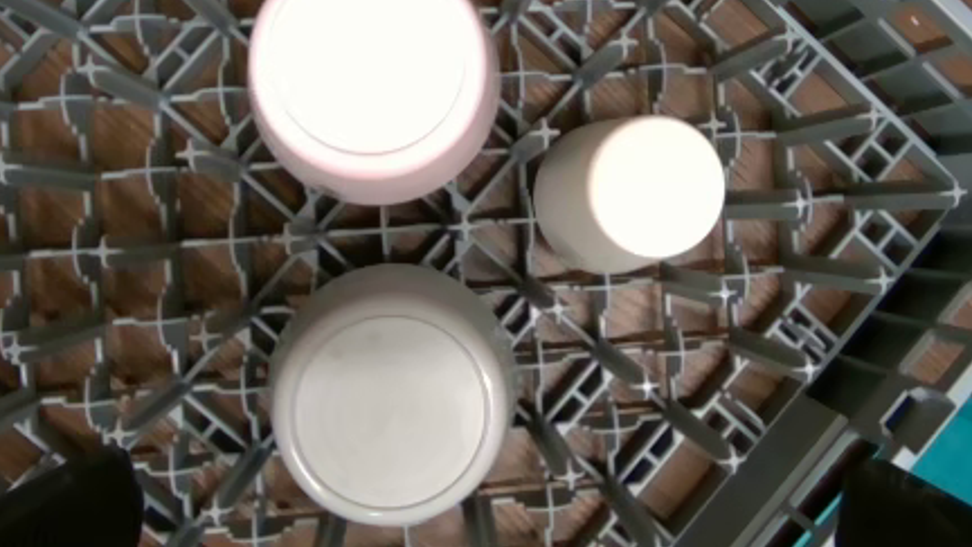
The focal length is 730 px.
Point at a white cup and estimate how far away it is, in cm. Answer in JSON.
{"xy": [633, 174], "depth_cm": 29.0}
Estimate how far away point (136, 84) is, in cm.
35.0
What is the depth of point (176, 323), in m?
0.36
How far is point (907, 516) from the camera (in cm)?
8.1
